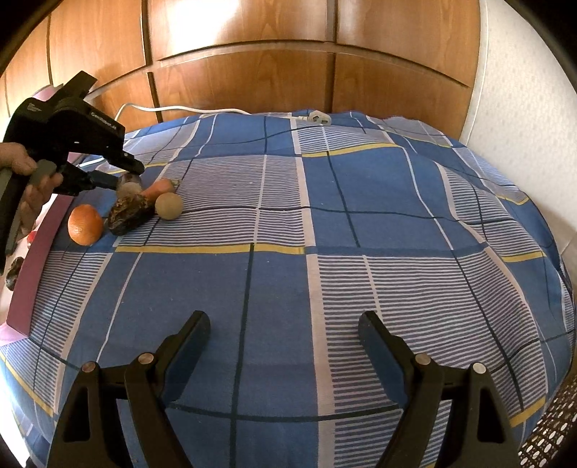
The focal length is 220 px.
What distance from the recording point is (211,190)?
0.204 metres

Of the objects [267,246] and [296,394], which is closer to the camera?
[296,394]

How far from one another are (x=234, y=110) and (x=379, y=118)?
0.311m

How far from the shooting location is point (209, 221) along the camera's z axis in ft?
0.569

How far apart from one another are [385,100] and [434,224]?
0.366m

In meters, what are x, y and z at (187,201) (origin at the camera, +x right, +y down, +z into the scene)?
(-0.091, -0.047, 0.193)

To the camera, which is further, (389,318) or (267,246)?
(267,246)

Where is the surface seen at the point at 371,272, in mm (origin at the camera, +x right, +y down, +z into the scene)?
(59, 14, 139)

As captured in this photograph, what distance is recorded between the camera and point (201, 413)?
0.262 feet

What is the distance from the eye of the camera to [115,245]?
0.155 meters

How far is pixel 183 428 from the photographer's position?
0.073 m

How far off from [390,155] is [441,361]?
8.46 inches

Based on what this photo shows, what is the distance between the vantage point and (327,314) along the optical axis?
0.119 meters

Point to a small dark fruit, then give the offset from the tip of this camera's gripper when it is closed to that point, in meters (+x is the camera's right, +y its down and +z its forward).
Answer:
(129, 182), offset (-0.162, -0.109, 0.054)

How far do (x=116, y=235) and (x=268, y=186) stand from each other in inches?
6.01

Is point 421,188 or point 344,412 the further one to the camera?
point 421,188

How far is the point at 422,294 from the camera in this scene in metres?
0.126

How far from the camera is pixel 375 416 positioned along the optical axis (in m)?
0.077
